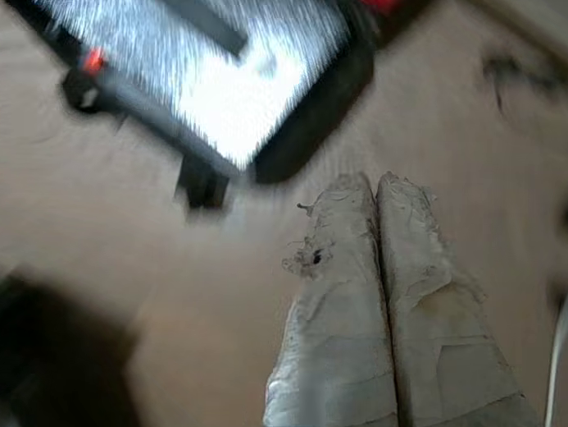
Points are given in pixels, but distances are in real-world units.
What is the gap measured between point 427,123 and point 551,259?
0.808 ft

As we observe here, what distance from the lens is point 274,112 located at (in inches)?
20.27

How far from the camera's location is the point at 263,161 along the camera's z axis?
52.2cm

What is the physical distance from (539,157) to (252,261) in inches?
15.68

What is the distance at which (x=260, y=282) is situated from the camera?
688 mm

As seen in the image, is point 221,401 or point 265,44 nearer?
point 265,44

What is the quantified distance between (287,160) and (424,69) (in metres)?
0.261

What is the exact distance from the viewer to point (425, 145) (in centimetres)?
67.2

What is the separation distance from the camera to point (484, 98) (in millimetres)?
664

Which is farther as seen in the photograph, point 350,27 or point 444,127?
point 444,127

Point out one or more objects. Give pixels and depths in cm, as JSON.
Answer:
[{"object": "bag", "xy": [308, 122], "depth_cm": 51.4}]

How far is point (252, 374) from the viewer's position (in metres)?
0.696

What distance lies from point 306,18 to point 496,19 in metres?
0.275

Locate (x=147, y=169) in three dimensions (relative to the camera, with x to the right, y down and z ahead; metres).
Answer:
(-0.171, -0.054, 0.682)

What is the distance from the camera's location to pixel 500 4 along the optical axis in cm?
58.8

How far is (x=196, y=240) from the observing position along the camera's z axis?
68.6 centimetres

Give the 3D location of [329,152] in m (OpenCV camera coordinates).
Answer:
(0.059, -0.078, 0.681)

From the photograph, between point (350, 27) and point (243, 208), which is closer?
point (350, 27)
